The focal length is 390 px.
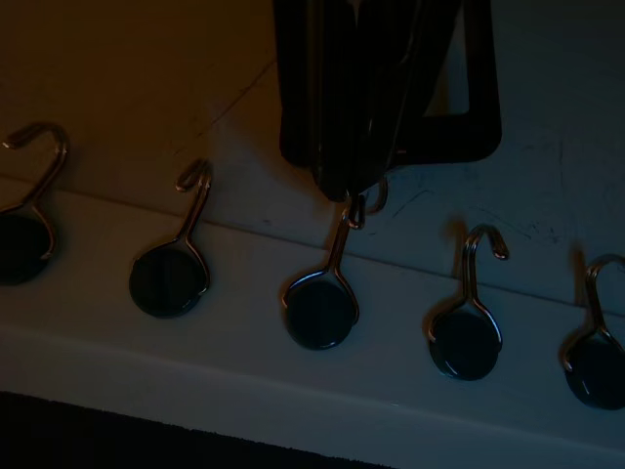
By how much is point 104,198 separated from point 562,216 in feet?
0.41

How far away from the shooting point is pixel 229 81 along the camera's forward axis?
0.359 ft

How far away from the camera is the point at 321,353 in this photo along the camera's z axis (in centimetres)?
9.3

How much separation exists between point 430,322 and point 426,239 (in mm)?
22

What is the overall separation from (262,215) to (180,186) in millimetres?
23

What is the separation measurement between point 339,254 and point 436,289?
0.088 ft

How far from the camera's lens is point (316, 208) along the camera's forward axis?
0.339ft

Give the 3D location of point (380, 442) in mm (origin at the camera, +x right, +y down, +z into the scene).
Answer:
(15, 47, 89)

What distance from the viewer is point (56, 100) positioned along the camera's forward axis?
101mm

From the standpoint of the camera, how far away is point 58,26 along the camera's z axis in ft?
0.35

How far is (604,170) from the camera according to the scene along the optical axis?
11.6 cm

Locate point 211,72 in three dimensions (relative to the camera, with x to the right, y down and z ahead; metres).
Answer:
(-0.030, -0.048, 0.109)

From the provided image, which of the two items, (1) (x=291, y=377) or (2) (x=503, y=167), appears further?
(2) (x=503, y=167)

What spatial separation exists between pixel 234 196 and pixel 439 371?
0.07 meters

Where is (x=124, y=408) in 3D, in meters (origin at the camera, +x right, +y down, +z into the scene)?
(-0.043, 0.038, 0.086)

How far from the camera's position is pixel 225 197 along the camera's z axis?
0.333 ft

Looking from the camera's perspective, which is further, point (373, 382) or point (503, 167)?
point (503, 167)

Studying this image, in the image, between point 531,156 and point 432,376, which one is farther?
point 531,156

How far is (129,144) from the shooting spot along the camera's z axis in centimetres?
10.2

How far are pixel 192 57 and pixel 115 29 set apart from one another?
0.02 metres

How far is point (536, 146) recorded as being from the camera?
115 mm
